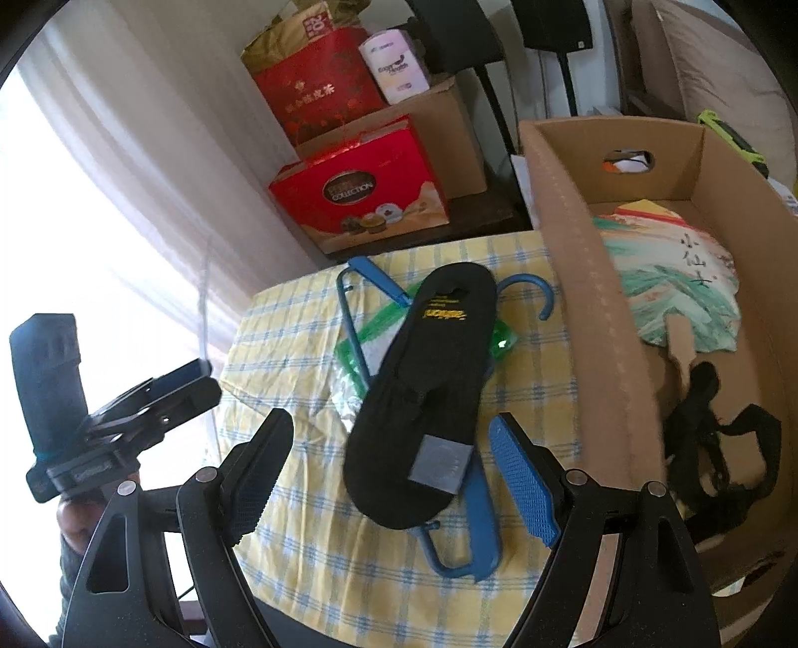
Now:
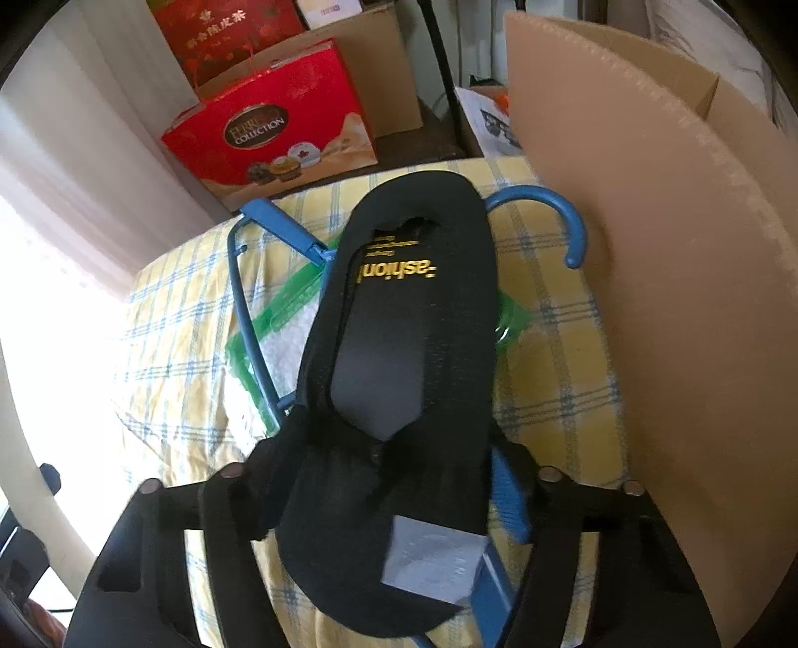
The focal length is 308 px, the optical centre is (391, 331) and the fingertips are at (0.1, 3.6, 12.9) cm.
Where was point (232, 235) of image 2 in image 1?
[340, 277]
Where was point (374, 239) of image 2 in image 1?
[435, 296]
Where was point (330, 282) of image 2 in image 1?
[407, 317]
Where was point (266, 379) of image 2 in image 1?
[363, 365]
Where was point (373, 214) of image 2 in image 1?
[435, 283]
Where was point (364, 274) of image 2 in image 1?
[427, 314]
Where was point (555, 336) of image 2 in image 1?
[537, 351]
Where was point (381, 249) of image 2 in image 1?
[438, 302]
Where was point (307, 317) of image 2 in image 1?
[391, 333]
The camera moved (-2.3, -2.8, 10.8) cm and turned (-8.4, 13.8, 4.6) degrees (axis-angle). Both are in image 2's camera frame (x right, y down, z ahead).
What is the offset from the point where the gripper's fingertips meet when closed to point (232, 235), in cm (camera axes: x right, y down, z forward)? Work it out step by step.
Same point in image 1: (340, 277)
Lens distortion: too large to triangulate
Depth by eye ≈ 20.8 cm
Right of the camera ≈ -12.3 cm
Down from the camera ≈ -7.5 cm
Offset = (right, down, depth) - fingertips = (-12.3, -7.5, 20.8) - (0.1, 3.6, 12.9) = (-12.4, -11.1, 7.9) cm
If I closed now, would that point be between the fingertips? no
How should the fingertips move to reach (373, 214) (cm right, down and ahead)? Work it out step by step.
Same point in image 1: (435, 283)
Lens distortion: too large to triangulate
Depth by eye ≈ 14.4 cm
Right of the camera ≈ -0.9 cm
Down from the camera ≈ -5.8 cm
Offset = (right, down, depth) - fingertips = (-0.9, -5.8, 14.4) - (0.1, 3.6, 12.9) = (-1.0, -9.4, 1.5) cm
If I closed now, would that point be between the fingertips? no
